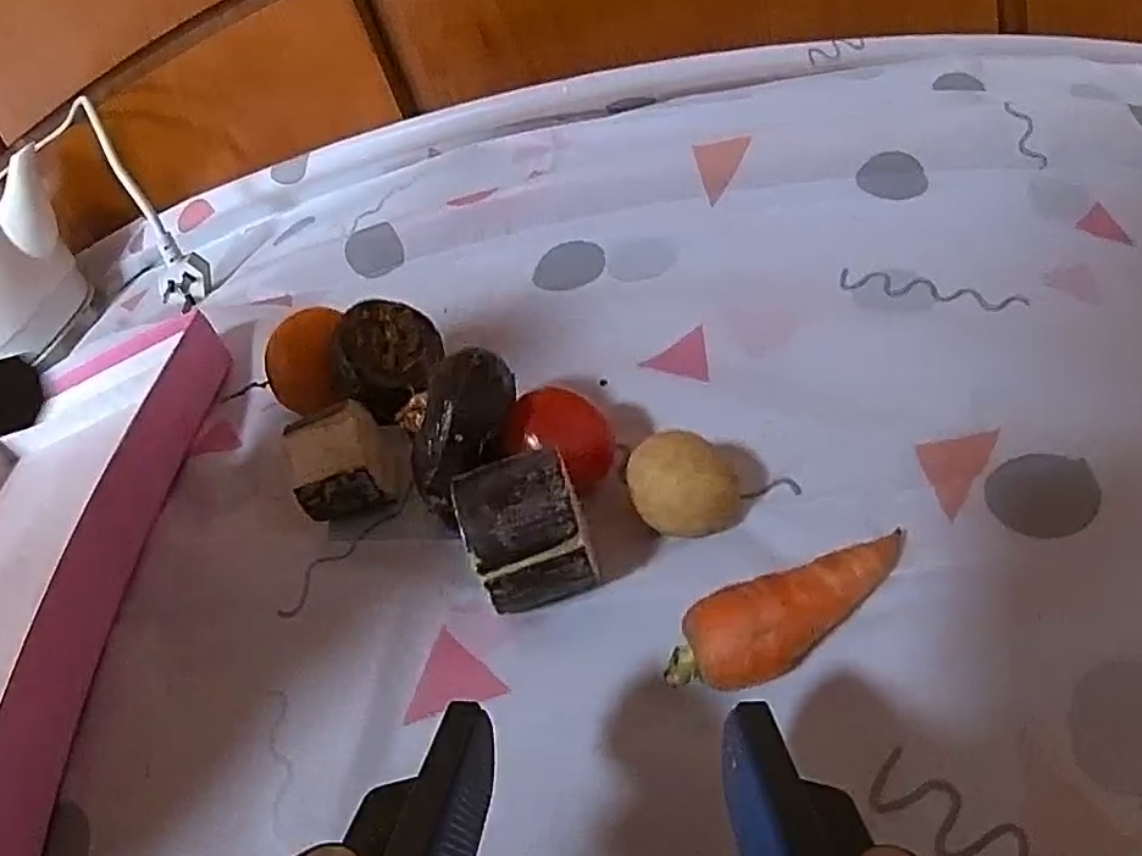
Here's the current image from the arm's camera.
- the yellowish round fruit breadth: 1.1in
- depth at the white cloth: 8.4in
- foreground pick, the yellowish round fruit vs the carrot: The carrot
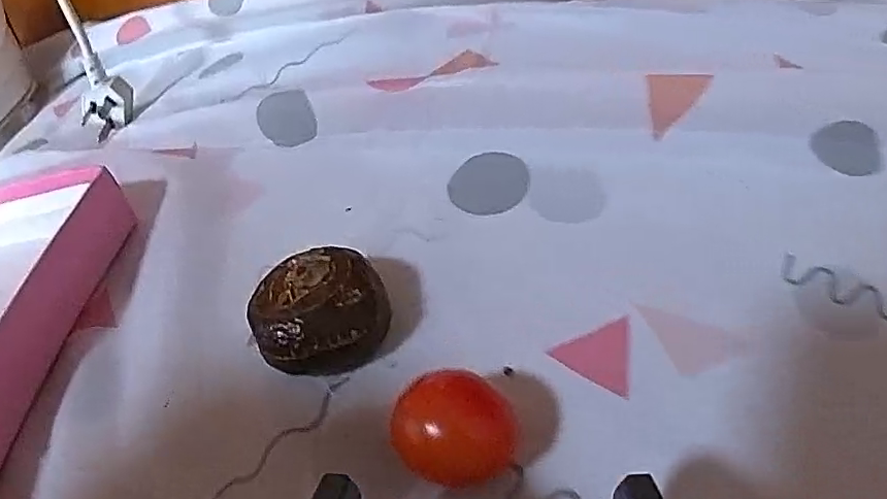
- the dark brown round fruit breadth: 1.6in
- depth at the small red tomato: 5.7in
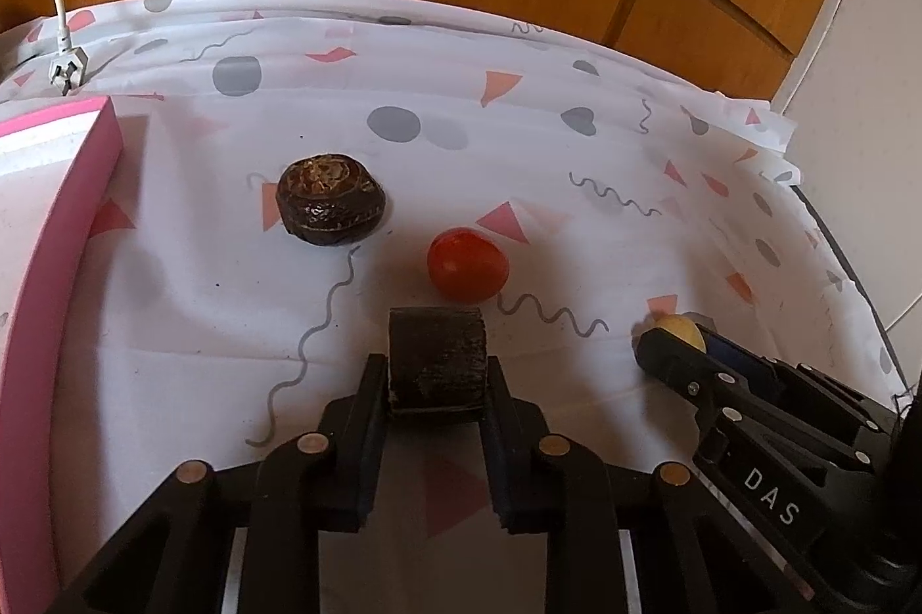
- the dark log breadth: 1.0in
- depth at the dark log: 4.1in
